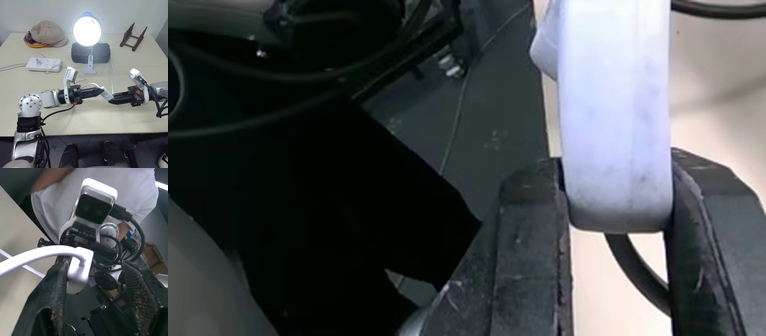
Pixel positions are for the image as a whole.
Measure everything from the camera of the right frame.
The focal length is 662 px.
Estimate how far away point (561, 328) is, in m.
0.064
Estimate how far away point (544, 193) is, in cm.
8.2
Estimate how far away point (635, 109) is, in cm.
8.3
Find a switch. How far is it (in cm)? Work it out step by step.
Location: (616, 15)
Opposite edges: (557, 13), (668, 18)
Apparent size = √((668 − 557)² + (18 − 13)²) = 111 px
Real size ≈ 1.4 cm
Distance = focal length × real size ÷ apparent size = 662 × 1.4 ÷ 111 = 8.3 cm
